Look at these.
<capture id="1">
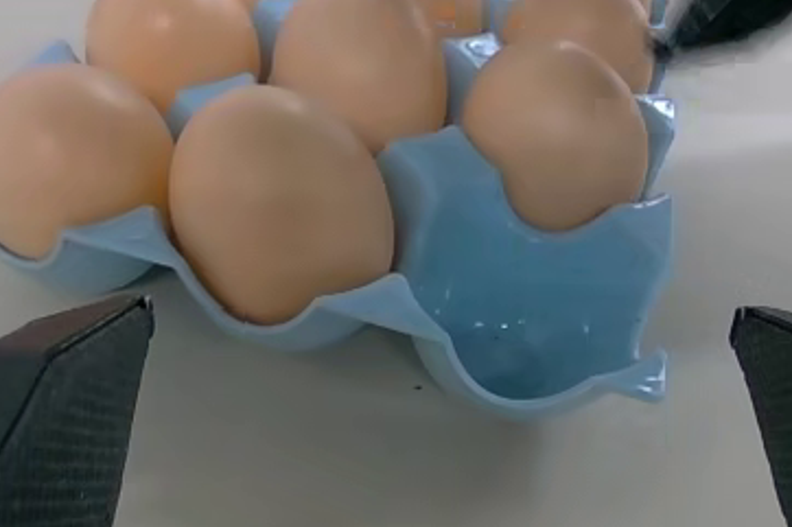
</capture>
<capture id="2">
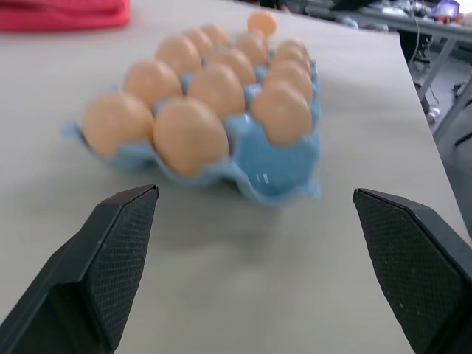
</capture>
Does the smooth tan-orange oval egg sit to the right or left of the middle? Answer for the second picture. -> left
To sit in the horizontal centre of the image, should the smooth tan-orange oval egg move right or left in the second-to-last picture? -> left
